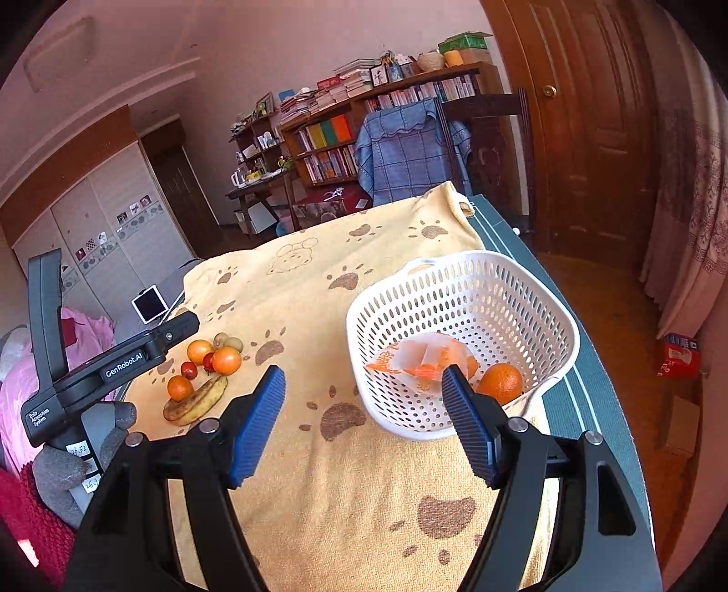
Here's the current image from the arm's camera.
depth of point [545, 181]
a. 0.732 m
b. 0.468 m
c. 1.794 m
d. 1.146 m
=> d.
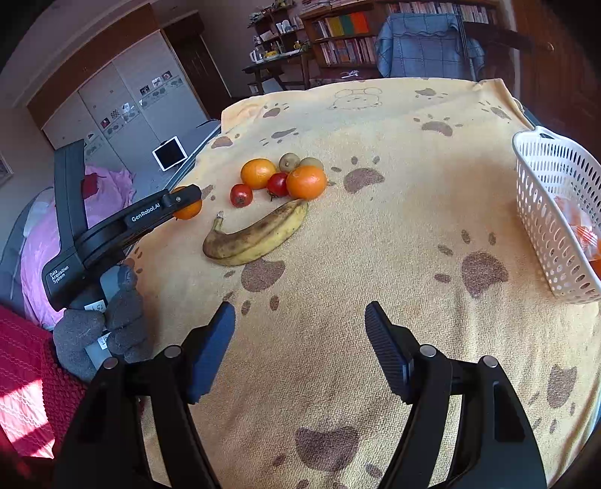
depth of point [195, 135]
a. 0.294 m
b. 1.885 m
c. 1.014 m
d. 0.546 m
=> b.
